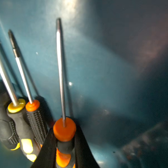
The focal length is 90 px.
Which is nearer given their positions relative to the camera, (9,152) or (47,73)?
(47,73)

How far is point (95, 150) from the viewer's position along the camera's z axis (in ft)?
0.343

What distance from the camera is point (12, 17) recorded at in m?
0.046

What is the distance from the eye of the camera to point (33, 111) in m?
0.074

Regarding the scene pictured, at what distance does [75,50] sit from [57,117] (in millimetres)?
64

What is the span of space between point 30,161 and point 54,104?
0.098m

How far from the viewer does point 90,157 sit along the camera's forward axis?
67 mm

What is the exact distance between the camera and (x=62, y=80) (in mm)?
65

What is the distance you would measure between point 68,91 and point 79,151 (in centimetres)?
4.2

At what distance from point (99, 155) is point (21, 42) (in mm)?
122

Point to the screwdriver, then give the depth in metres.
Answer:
(64, 130), 0.080 metres

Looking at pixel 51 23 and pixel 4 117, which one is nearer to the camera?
pixel 51 23

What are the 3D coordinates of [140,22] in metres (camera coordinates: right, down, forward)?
(0.024, -0.026, 0.048)

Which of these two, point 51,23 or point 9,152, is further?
point 9,152

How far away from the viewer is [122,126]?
82 mm

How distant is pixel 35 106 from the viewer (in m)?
0.076

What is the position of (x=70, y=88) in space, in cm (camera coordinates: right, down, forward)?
(-1.1, 0.3, 7.0)

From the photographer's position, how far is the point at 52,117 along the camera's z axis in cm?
9.2
